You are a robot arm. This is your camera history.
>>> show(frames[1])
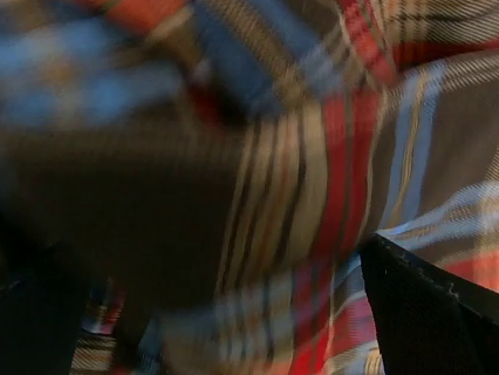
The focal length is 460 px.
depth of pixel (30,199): 105 millimetres
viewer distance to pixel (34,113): 102 millimetres
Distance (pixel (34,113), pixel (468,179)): 140 millimetres
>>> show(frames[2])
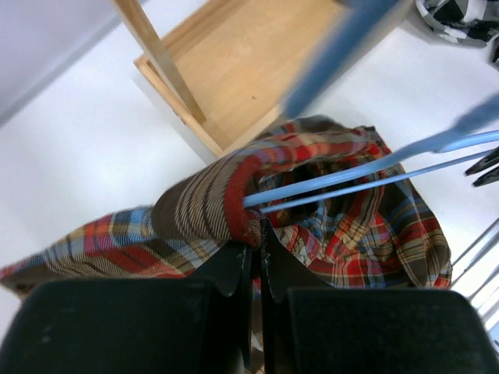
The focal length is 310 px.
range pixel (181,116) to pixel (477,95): 479 millimetres
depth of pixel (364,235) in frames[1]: 139 millimetres
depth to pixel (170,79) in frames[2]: 375 millimetres
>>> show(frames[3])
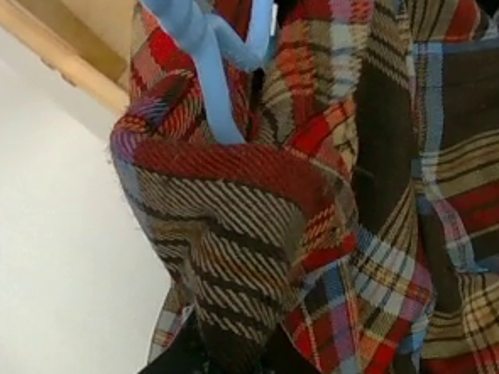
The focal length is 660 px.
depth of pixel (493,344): 293 millimetres
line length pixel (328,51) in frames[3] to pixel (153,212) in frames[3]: 60 millimetres
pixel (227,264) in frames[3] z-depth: 104 millimetres
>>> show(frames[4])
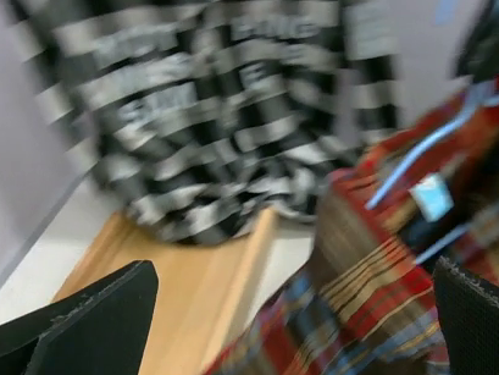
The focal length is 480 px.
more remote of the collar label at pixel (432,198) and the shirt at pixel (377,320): The collar label
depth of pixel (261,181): 712 millimetres
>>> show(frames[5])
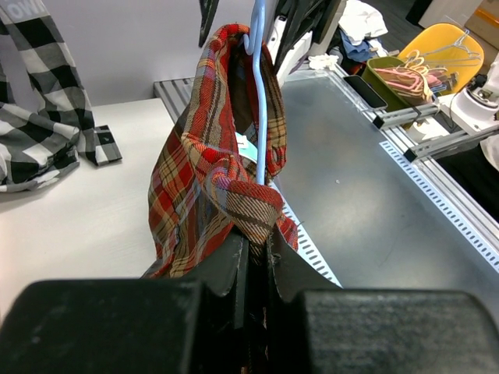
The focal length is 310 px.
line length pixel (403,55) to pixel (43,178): 1686 millimetres
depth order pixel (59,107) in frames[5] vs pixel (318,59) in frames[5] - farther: Pixel (318,59) in frames[5]
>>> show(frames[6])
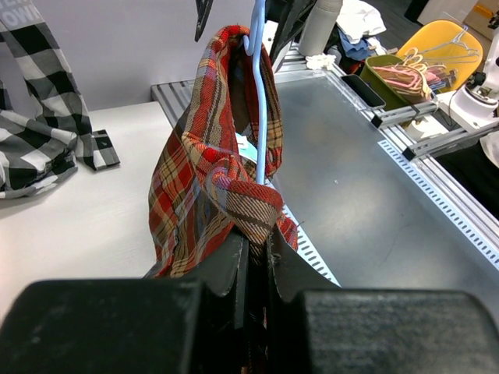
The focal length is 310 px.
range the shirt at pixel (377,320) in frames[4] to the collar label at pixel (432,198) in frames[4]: 91 millimetres
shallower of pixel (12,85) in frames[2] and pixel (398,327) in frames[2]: Pixel (398,327) in frames[2]
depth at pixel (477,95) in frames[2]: 489 millimetres
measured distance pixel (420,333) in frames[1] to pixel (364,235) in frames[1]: 39 millimetres
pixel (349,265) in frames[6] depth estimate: 544 millimetres
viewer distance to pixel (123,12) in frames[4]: 603 millimetres
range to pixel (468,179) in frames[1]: 163 millimetres
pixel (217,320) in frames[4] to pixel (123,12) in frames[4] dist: 389 millimetres
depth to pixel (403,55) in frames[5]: 1563 millimetres
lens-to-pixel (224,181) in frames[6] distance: 128 millimetres
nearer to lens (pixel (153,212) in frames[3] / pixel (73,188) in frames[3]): Pixel (153,212) in frames[3]
